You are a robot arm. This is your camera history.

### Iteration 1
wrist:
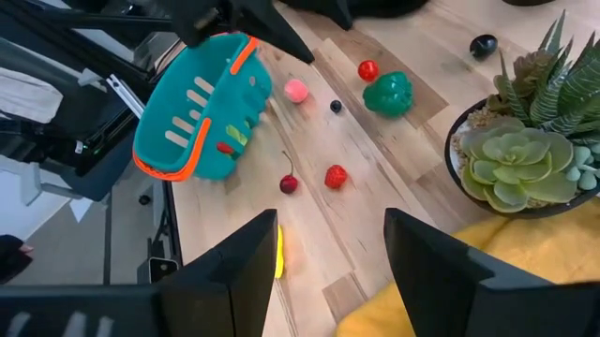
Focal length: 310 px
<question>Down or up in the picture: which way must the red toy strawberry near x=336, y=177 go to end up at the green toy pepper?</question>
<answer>up</answer>
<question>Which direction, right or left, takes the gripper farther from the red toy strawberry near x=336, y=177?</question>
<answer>left</answer>
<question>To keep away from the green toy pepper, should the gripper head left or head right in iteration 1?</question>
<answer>left</answer>
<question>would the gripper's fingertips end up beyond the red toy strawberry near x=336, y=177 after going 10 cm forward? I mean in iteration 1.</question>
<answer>no</answer>

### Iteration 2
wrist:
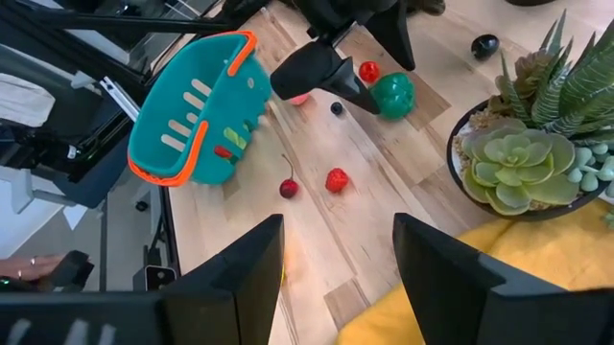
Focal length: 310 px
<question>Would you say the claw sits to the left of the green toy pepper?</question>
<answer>yes</answer>
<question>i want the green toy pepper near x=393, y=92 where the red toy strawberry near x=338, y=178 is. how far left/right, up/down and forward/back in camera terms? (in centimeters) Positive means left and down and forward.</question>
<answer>[5.7, 9.0, 1.9]</answer>
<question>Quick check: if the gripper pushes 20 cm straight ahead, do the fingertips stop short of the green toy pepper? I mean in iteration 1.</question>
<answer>yes</answer>
